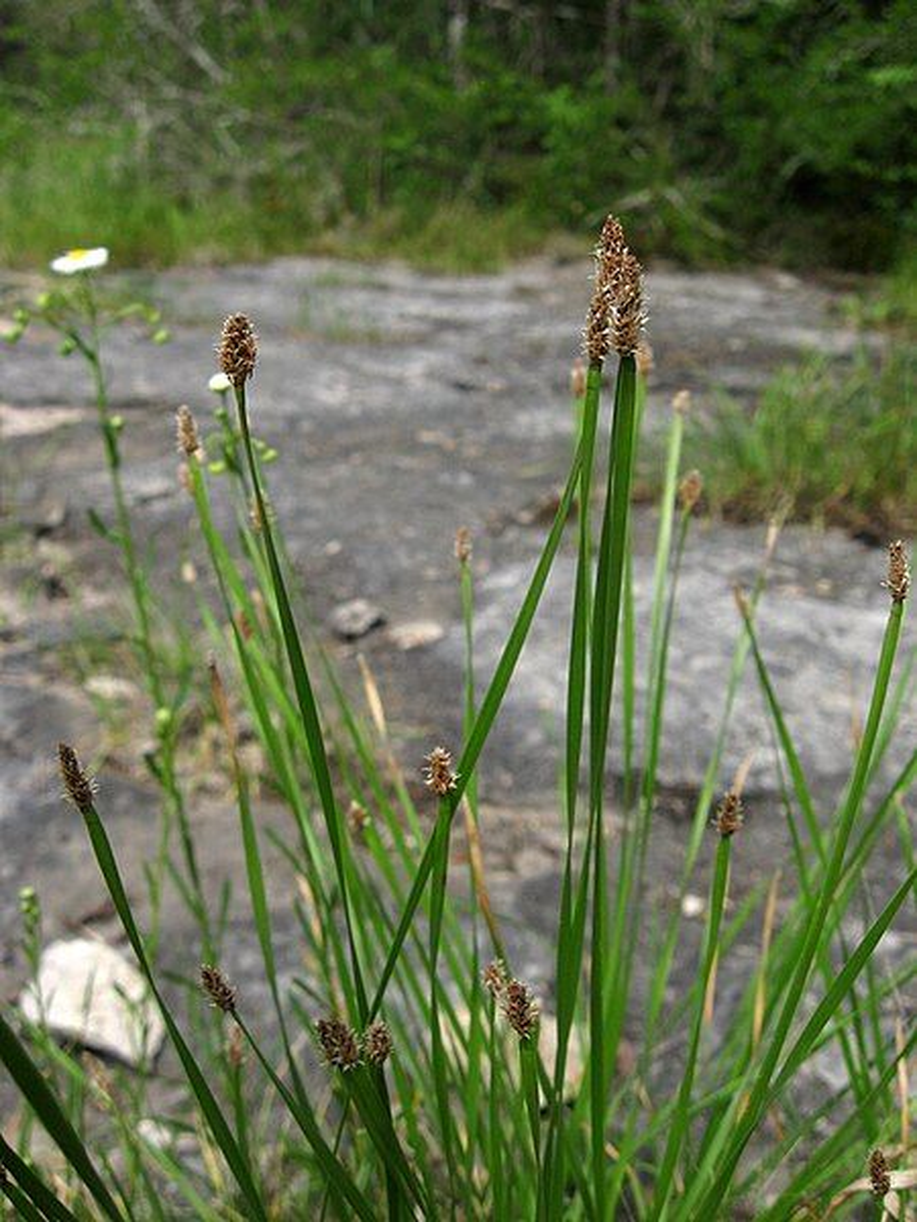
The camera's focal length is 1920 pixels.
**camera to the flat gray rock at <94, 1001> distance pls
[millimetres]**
Around 987 mm

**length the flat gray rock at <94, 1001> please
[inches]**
Around 3.0 in

